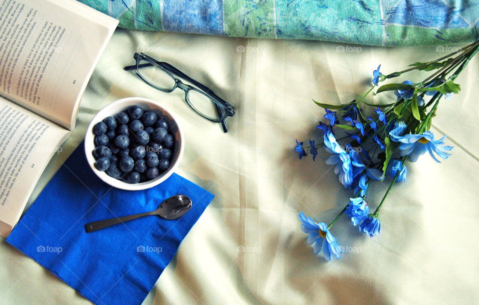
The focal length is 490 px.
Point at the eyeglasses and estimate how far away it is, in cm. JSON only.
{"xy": [192, 93], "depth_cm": 66.6}
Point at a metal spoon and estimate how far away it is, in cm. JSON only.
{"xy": [162, 211], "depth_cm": 61.1}
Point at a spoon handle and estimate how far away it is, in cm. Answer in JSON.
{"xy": [113, 221], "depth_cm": 60.5}
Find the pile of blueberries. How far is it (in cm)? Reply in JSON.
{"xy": [132, 145], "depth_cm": 61.0}
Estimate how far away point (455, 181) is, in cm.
63.2
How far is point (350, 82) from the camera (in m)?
0.656
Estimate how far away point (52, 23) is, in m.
0.620
